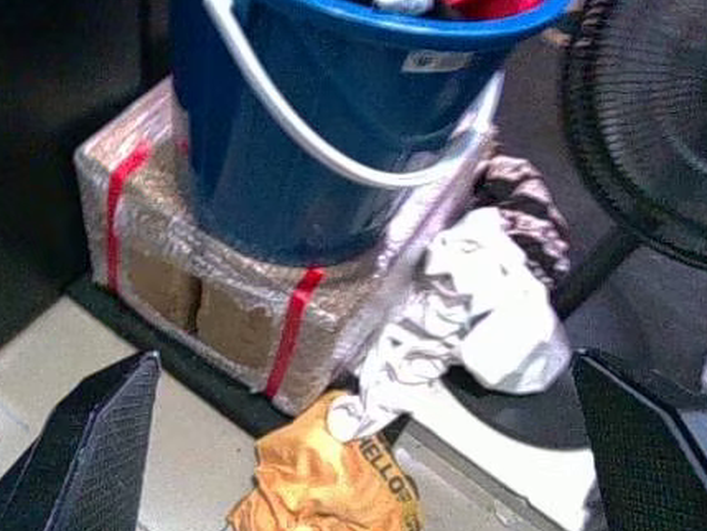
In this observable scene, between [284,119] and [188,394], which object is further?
[188,394]

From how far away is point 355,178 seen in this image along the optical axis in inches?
18.20

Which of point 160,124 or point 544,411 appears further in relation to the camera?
point 544,411

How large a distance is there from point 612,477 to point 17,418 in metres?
0.77

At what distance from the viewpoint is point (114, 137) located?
0.66 meters

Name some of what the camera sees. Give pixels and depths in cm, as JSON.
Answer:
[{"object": "orange garment", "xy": [317, 502], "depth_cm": 74.5}]

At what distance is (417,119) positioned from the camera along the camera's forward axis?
46.0cm

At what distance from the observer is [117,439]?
8.9cm

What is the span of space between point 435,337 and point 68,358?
17.76 inches

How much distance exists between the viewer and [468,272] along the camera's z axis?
31.76 inches

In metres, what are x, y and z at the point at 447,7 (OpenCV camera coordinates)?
(0.060, -0.166, 0.439)

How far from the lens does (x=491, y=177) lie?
37.04 inches

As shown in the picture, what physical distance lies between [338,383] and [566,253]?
36.5 cm

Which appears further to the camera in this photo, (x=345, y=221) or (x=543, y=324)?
(x=543, y=324)

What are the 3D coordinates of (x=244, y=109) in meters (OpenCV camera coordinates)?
(-0.077, -0.110, 0.466)

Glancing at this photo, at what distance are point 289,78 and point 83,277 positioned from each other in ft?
1.71

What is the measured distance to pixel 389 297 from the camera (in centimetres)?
76.4

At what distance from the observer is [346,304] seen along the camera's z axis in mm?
631
